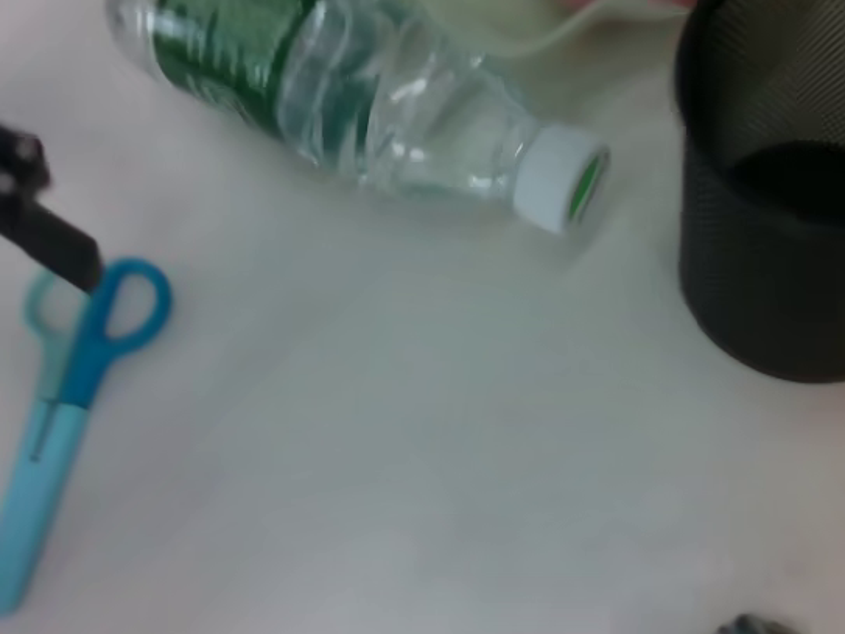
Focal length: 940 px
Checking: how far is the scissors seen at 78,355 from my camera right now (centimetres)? Around 32.0 cm.
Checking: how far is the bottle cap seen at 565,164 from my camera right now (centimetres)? Around 27.6 cm.
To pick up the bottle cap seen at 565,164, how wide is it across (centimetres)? Somewhere near 2.4 cm.
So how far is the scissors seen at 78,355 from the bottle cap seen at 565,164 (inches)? Just about 7.0 in.
